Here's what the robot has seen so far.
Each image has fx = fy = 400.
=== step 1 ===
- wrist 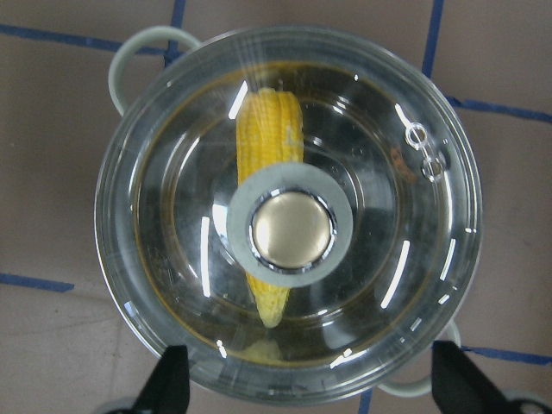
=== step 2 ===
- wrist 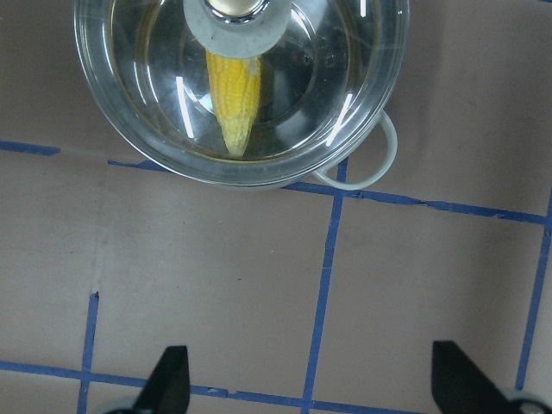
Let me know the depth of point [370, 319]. approx. 0.444 metres
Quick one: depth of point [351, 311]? approx. 0.443 metres
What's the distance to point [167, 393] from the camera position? approx. 0.118 metres
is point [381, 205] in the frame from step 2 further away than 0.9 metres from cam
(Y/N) N
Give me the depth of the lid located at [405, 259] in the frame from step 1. approx. 0.302 metres
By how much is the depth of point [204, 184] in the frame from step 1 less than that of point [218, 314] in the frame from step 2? 0.112 metres
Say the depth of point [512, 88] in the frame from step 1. approx. 0.383 metres
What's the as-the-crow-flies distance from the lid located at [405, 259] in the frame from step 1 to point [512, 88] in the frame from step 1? approx. 0.216 metres
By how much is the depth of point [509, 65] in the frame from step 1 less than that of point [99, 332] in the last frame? 0.057 metres
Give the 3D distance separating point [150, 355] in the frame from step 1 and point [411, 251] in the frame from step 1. approx. 0.270 metres
